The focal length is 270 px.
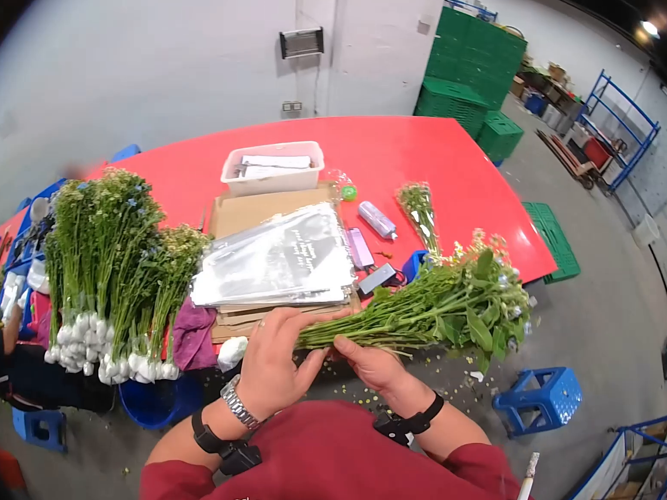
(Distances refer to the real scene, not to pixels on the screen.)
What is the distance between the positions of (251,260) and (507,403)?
68.49 inches

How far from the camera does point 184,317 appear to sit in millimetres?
725

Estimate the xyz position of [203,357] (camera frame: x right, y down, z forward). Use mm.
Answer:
(-414, 333, 716)

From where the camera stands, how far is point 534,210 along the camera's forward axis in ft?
5.077

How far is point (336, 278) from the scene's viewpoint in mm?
802

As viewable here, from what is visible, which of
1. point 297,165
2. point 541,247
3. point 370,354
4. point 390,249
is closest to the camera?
point 370,354

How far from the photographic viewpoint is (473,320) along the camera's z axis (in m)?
0.262

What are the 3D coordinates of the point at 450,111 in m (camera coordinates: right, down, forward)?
(1.094, -1.335, 2.087)

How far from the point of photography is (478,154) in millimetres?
1557

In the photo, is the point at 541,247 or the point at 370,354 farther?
the point at 541,247

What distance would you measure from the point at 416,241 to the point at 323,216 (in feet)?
1.256

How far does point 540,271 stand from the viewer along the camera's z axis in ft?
4.309

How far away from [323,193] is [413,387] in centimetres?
79.5

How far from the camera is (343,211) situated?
1044 millimetres

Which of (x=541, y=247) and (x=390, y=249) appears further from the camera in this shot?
(x=541, y=247)

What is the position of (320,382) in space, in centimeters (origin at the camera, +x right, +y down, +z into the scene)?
(-7.8, 77.2, 140.7)

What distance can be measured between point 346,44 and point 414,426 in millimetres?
2337

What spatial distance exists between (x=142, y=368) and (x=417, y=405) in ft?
2.620

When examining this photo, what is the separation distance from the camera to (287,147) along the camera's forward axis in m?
1.163

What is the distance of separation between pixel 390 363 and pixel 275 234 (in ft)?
1.978

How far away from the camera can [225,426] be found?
254 millimetres

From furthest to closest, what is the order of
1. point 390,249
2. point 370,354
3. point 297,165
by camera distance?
point 297,165
point 390,249
point 370,354
